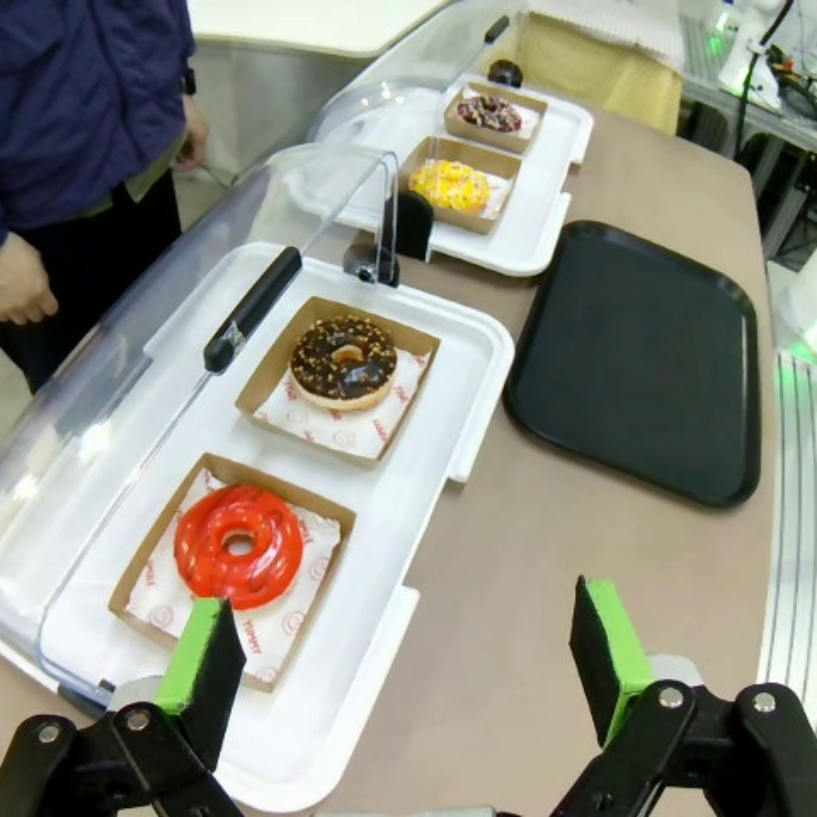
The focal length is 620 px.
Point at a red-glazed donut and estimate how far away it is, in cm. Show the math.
Pixel: (252, 577)
Edges: (178, 524), (298, 566)
Apparent size = sqrt((298 - 178)**2 + (566 - 524)**2) = 127 px
Real size ~ 9.3 cm
Depth = focal length * real size / apparent size = 620 * 9.3 / 127 = 45.4 cm
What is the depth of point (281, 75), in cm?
122.3
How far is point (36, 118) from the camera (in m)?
0.533
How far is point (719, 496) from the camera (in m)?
0.494
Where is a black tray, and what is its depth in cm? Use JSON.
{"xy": [635, 370], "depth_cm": 57.7}
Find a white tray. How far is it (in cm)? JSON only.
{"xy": [518, 247], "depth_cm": 66.7}
